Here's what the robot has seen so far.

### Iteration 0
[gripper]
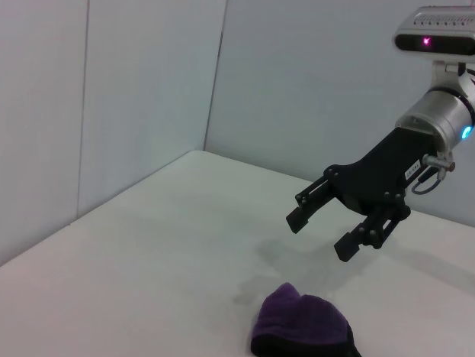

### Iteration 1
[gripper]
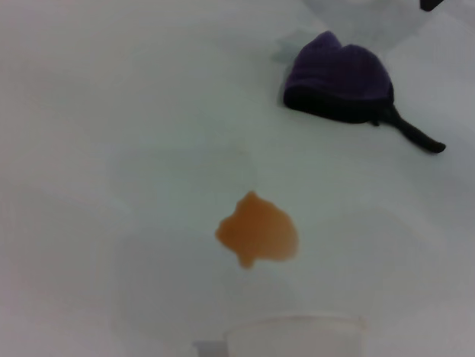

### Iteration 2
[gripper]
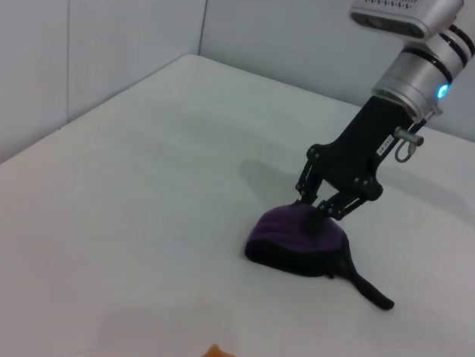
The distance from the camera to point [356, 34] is 76.4 centimeters.
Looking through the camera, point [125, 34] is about 60.3 centimeters away.
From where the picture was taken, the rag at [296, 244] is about 43.3 centimeters away.
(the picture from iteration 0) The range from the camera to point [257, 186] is 77.4 centimeters.
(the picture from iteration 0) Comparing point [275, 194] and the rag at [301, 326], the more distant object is point [275, 194].
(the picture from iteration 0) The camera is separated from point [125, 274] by 49.0 centimeters.
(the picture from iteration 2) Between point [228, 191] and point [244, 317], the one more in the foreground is point [244, 317].
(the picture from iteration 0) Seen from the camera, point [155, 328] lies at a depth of 42.8 centimeters.
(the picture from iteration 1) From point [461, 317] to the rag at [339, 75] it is 20.4 centimeters.
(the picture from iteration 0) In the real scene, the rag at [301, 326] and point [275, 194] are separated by 34.6 centimeters, point to point.
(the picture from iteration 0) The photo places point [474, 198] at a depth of 78.0 centimeters.
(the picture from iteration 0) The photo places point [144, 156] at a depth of 68.6 centimeters.
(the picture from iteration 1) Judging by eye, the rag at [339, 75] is 39.0 centimeters from the camera.
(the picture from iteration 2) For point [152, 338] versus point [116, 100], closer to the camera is point [152, 338].
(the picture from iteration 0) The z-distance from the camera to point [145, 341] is 40.9 centimeters.
